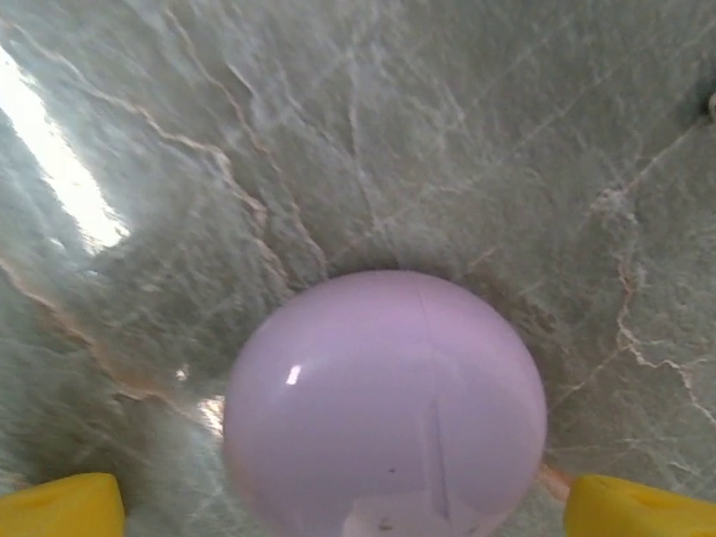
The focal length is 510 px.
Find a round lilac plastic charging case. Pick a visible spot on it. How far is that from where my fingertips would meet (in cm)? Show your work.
Where the fingertips would meet: pixel (344, 497), depth ≈ 9.3 cm
Round lilac plastic charging case: pixel (384, 411), depth ≈ 7.3 cm
Forward = object depth − fingertip depth = 7.3 − 9.3 = -2.0 cm
Right of the fingertips ≈ 0.6 cm
Down from the fingertips ≈ -2.0 cm
Total distance = √(forward² + right² + down²) = √((-2.0)² + 0.6² + (-2.0)²) = 2.9 cm
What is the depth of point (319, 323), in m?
0.07
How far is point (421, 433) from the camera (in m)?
0.07
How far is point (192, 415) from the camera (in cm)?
8.9
